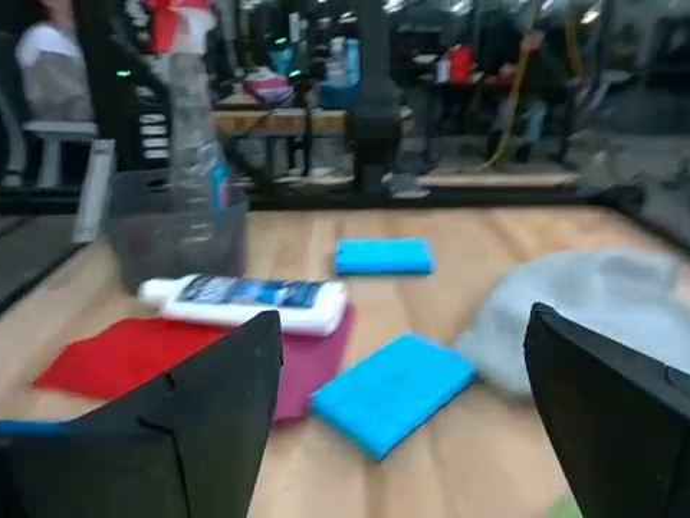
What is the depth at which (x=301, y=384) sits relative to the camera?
1.106ft

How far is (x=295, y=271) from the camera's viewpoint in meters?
0.524

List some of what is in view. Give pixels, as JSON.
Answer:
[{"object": "clear spray bottle", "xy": [184, 107]}]

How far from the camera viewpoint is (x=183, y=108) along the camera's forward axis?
0.441m

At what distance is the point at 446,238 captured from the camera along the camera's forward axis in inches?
23.97

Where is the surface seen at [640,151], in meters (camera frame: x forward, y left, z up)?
(5.005, -3.292, 1.194)

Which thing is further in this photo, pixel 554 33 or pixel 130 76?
pixel 554 33

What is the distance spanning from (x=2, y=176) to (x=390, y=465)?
0.774 m

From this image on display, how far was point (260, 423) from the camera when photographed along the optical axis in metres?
0.090

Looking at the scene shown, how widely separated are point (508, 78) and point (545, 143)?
947 millimetres

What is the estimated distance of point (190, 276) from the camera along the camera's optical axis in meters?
0.442

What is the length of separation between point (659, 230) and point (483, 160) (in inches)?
178.53

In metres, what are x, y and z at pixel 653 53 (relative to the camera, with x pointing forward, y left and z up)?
(4.706, -3.249, 2.158)

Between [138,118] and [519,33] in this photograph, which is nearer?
[138,118]

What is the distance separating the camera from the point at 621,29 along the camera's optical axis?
4709mm

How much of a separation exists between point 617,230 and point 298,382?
0.513 meters

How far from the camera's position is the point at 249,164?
0.690 metres

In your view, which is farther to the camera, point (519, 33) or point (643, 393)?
point (519, 33)
